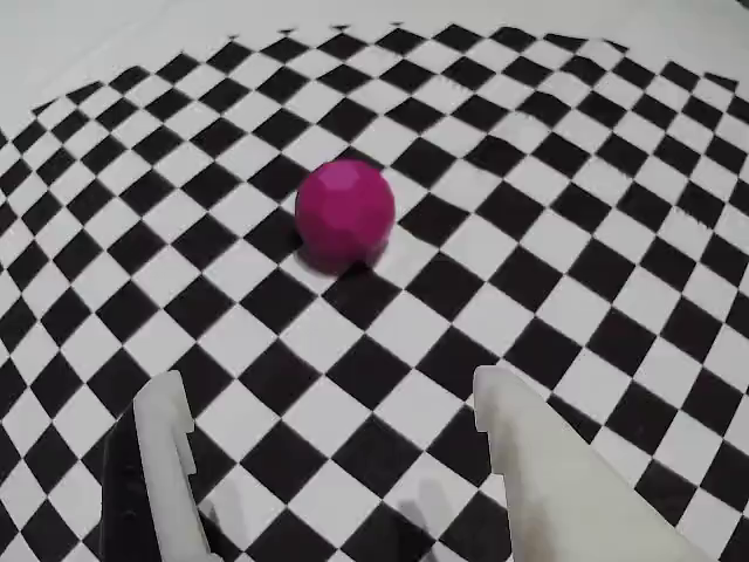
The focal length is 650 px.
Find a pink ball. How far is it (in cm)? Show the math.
Position in the image: (344, 199)
Opposite edges: (344, 159), (344, 262)
Size in pixels = 262 - 159 = 103 px
Physical size ~ 3.4 cm
Distance from the camera = focal length * physical size / size in pixels = 650 * 3.4 / 103 = 21.5 cm
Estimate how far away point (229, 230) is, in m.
0.229
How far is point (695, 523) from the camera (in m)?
0.170
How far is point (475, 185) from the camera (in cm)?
24.0
